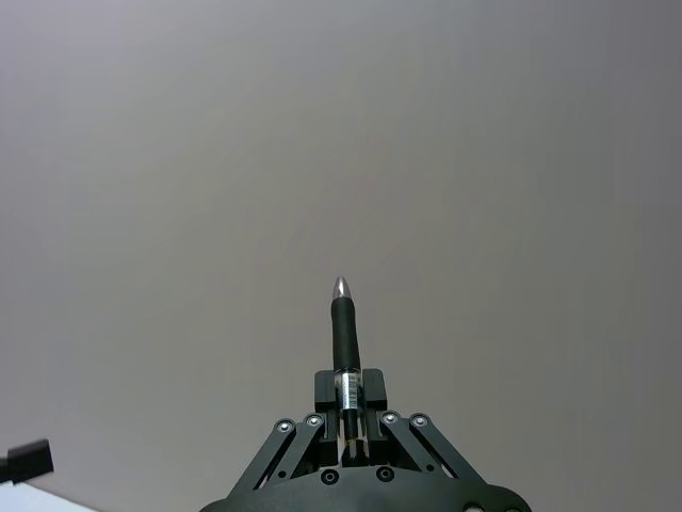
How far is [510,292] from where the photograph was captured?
280 millimetres

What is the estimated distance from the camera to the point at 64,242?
463 mm

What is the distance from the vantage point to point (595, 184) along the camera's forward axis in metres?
0.256

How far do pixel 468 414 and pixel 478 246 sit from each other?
0.388ft

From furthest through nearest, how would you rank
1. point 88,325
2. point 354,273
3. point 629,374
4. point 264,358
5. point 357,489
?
1. point 88,325
2. point 264,358
3. point 354,273
4. point 629,374
5. point 357,489

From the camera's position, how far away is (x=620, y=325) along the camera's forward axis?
0.832ft

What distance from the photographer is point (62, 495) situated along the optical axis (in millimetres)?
491

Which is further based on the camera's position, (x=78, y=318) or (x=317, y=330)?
(x=78, y=318)

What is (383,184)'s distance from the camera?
1.032ft

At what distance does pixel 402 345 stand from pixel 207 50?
0.305 m

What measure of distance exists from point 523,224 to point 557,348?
0.083 metres

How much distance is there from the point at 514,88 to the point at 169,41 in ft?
1.018

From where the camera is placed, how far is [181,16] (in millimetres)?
382

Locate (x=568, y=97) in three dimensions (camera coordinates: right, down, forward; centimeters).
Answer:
(14.4, -9.9, 26.0)

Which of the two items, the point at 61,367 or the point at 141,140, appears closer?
the point at 141,140

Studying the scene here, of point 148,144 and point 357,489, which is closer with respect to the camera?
point 357,489

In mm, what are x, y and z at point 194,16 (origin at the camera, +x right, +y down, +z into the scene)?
(-130, -217, 377)

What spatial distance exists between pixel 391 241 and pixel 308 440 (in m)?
0.203

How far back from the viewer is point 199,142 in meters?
0.382

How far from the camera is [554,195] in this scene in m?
0.266

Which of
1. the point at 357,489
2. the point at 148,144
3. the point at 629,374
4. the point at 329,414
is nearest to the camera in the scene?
the point at 357,489

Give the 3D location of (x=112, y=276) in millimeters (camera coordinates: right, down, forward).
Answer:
(-236, 21, 437)

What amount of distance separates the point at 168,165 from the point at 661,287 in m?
0.397
